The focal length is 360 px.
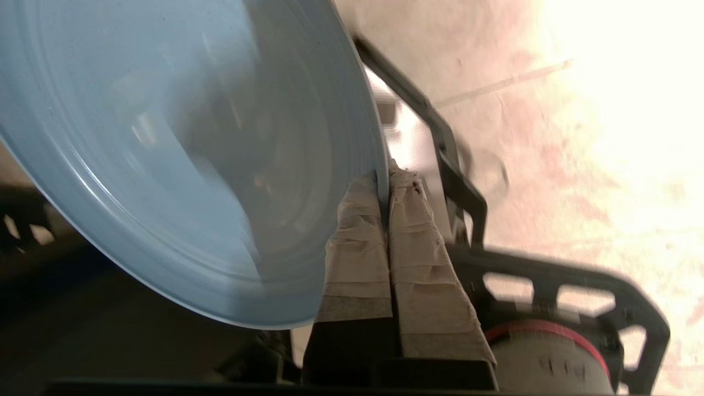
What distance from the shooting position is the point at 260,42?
13.7 cm

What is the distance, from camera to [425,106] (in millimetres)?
456

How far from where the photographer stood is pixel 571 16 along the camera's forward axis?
526 mm

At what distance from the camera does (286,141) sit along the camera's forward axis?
0.160 metres

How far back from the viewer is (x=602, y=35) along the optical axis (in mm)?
525

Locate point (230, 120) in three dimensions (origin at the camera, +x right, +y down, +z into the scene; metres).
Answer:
(-0.058, -0.038, 0.168)

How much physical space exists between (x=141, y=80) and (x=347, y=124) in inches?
4.23

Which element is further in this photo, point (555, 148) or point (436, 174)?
point (555, 148)

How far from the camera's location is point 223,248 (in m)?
0.197

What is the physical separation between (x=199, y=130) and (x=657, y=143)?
68.6 centimetres

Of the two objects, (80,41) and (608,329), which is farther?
(608,329)

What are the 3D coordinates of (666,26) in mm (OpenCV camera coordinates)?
(443, -244, 497)

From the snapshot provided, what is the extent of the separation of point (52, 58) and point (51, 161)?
0.050 m

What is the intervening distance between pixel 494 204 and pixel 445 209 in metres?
0.265

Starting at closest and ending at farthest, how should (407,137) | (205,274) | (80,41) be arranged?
(80,41), (205,274), (407,137)

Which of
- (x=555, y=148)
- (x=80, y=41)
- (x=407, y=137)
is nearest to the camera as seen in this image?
(x=80, y=41)

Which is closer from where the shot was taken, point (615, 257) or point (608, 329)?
point (608, 329)

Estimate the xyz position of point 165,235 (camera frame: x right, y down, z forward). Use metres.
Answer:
(-0.105, 0.020, 0.198)

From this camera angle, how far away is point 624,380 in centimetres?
24.8

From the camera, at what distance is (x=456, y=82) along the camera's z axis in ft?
2.034

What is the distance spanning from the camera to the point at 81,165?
0.183m

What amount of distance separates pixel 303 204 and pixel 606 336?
0.717 feet

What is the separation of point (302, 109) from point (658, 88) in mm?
631
